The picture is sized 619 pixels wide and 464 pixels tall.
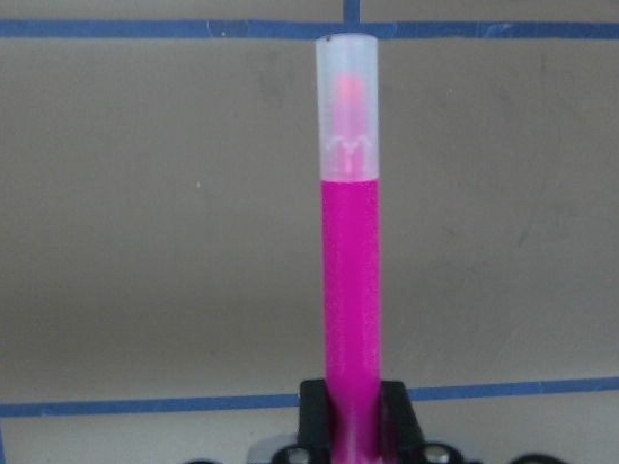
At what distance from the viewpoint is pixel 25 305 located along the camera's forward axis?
339 millimetres

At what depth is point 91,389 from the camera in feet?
1.161

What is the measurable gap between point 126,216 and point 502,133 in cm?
24.4

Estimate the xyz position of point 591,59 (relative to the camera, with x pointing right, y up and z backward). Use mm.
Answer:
(178, 109, -327)

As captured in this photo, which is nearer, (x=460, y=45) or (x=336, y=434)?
(x=336, y=434)

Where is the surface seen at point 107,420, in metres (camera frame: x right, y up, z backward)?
(-0.137, -0.129, -0.359)

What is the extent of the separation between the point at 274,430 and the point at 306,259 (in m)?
0.125

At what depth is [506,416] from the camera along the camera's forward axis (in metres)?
0.376

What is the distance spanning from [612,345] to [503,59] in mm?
215

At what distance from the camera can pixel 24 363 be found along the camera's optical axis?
34.7 centimetres

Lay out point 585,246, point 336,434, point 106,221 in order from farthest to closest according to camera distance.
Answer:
point 585,246, point 106,221, point 336,434

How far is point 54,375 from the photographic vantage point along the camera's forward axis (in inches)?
13.79

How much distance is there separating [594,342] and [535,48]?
207mm

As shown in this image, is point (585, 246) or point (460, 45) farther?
point (585, 246)

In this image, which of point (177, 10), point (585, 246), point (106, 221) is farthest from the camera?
point (585, 246)

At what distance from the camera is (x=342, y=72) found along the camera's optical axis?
0.132 metres

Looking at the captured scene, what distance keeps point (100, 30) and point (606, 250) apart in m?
0.353

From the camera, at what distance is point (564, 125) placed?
0.335 metres

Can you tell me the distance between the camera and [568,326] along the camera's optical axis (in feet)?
1.196

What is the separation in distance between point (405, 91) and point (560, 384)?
9.26 inches

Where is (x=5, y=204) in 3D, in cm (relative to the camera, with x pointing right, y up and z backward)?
(-18.8, 1.7, -32.5)

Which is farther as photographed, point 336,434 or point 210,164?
point 210,164

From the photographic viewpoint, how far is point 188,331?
0.349 m
